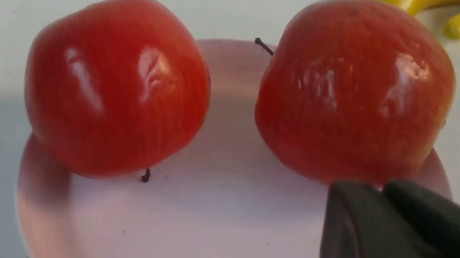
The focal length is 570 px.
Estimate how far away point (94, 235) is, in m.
0.25
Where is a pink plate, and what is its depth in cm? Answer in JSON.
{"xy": [214, 241], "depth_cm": 24.6}
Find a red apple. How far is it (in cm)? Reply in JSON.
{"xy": [357, 88], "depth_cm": 19.6}
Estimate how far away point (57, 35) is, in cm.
21.7
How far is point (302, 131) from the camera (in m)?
0.21
